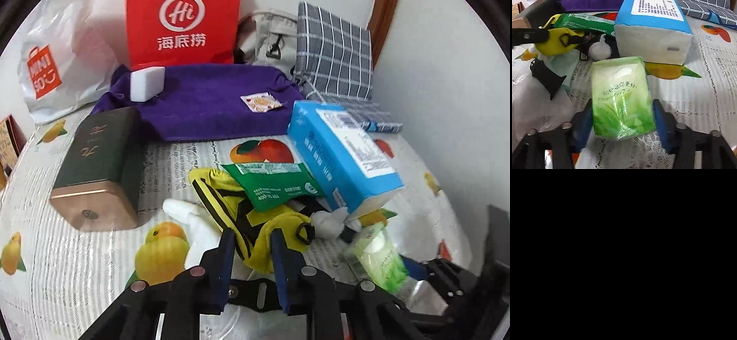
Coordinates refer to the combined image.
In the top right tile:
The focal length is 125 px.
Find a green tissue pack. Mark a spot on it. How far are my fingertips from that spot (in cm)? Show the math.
Where the fingertips would meet: pixel (625, 104), depth ≈ 12.9 cm
Green tissue pack: pixel (621, 96), depth ≈ 10.4 cm
Forward = object depth − fingertip depth = 10.4 − 12.9 = -2.5 cm
Right of the fingertips ≈ -0.3 cm
Down from the fingertips ≈ -1.4 cm
Distance = √(forward² + right² + down²) = √((-2.5)² + (-0.3)² + (-1.4)²) = 2.9 cm
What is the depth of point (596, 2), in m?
0.25
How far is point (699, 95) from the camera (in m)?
0.13
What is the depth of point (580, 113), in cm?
9.0
